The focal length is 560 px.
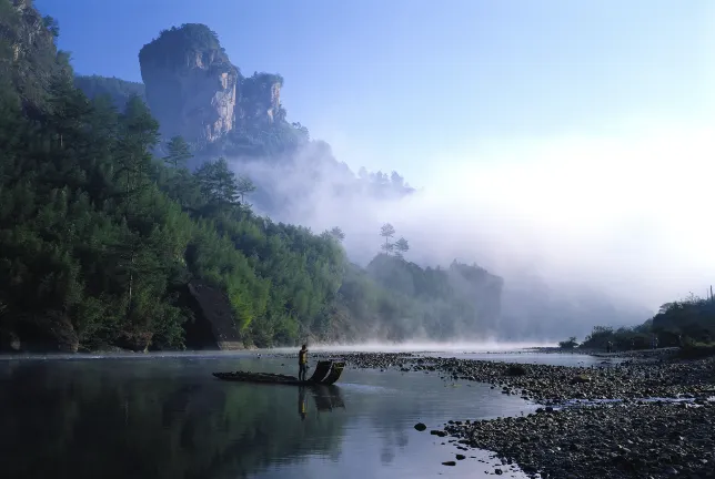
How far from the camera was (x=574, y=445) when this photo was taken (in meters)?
16.3

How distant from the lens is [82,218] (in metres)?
76.3

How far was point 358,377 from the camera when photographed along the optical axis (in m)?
43.8

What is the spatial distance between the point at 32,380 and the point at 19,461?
76.7ft

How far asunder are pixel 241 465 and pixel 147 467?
2326 millimetres

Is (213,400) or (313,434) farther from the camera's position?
(213,400)

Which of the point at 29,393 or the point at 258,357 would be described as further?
the point at 258,357

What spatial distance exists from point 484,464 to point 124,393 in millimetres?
21432

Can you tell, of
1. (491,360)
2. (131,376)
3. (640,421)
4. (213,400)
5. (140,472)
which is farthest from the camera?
(491,360)

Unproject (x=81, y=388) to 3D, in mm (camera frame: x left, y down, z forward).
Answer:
(15280, 8270, 31062)

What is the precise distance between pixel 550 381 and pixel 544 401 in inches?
413

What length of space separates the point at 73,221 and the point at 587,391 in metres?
68.0

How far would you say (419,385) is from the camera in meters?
37.5

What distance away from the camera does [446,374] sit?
155 feet

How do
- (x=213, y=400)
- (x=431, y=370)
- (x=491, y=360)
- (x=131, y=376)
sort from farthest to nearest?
(x=491, y=360)
(x=431, y=370)
(x=131, y=376)
(x=213, y=400)

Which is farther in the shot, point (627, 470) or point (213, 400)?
point (213, 400)

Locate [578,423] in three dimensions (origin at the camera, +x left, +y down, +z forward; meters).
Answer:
(-8.07, 6.70, 20.44)

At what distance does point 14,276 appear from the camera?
6394 cm

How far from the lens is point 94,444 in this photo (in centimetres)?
1664

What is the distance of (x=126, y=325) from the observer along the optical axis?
76.2 metres

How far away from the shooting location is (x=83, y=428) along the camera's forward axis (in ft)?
62.4

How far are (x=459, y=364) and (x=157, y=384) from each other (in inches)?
1346

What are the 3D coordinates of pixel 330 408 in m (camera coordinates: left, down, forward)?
(1.25, 7.75, 25.67)
